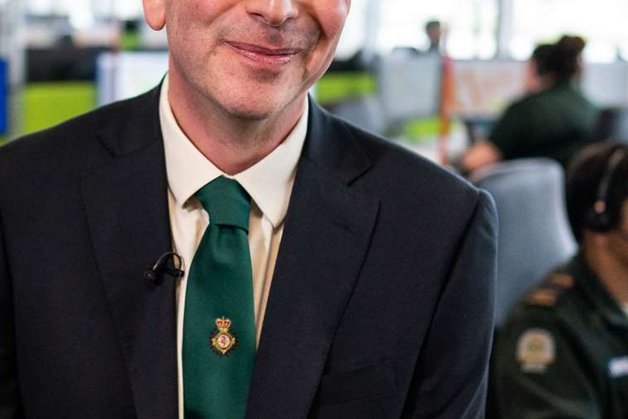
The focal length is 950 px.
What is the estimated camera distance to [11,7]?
15.4 feet

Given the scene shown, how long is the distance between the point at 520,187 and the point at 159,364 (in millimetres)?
1421

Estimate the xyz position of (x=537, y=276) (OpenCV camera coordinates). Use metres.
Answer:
(0.50, 0.15, 2.20)

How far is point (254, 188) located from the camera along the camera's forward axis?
3.30 feet

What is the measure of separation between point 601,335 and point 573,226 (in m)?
0.26

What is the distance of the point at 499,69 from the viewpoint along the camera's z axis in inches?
197

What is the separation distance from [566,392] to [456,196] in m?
0.71

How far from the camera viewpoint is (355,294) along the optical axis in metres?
0.99

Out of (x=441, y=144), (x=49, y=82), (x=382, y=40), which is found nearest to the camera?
(x=441, y=144)

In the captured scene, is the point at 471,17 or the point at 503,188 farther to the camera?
the point at 471,17

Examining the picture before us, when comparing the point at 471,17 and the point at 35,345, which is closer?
the point at 35,345

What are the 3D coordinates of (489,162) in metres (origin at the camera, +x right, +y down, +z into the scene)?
(0.71, -0.19, 3.95)

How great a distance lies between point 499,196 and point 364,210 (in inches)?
45.3

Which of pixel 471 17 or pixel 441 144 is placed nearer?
pixel 441 144

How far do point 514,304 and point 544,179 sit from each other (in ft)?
1.17

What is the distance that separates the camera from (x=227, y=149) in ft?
3.28

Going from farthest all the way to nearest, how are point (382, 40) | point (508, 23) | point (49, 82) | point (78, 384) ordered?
point (382, 40) > point (508, 23) > point (49, 82) > point (78, 384)

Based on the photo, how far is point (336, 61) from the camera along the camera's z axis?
6409 millimetres

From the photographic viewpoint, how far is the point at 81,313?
95 centimetres

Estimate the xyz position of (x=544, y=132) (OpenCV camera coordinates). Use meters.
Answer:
(0.90, -0.30, 3.82)

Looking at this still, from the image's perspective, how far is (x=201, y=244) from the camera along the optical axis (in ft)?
3.23

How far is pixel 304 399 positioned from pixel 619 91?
4695 mm

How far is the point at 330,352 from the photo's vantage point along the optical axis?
3.19 ft
